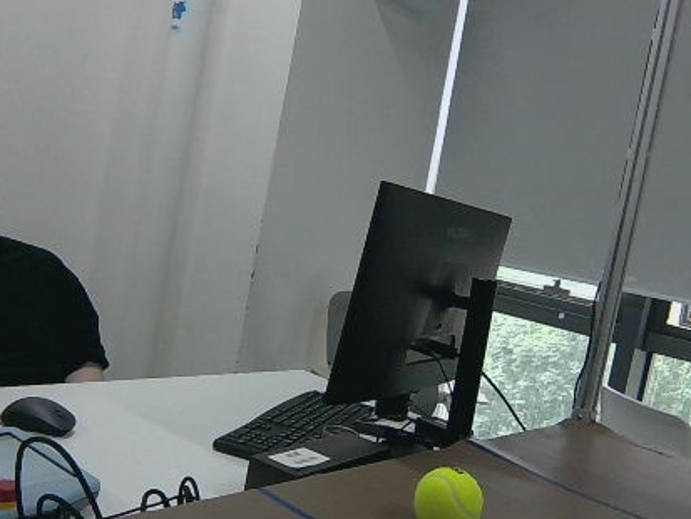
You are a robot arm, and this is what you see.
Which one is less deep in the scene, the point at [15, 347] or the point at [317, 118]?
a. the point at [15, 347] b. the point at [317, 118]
a
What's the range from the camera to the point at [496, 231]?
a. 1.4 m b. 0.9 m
a
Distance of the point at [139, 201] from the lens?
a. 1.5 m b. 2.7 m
b
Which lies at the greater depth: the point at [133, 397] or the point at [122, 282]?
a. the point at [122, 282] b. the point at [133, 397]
a
